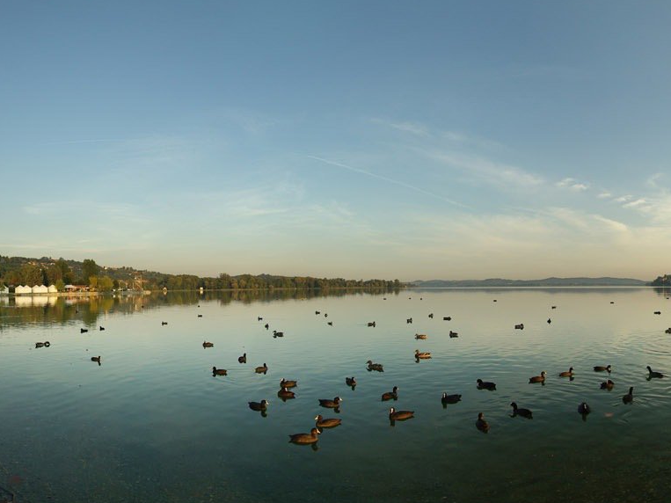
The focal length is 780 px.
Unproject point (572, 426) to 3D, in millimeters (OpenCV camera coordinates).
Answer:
(8254, 6039, 25632)

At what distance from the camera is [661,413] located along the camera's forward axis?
27103 mm

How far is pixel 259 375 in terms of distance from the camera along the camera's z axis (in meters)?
40.9

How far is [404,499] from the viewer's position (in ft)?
59.5

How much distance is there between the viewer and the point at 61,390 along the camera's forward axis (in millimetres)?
36430

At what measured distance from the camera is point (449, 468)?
20.9 m

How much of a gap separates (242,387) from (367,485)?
58.5 feet

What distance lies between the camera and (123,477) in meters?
21.1

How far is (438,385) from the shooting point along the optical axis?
36.0m

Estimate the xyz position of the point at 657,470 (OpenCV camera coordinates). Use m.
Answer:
(8.71, 5.91, 19.69)

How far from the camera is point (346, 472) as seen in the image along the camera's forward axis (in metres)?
20.8

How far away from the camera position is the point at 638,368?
40.1 metres

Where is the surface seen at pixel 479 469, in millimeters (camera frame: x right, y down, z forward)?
(4081, 6004, 20688)

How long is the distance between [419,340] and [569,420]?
111ft
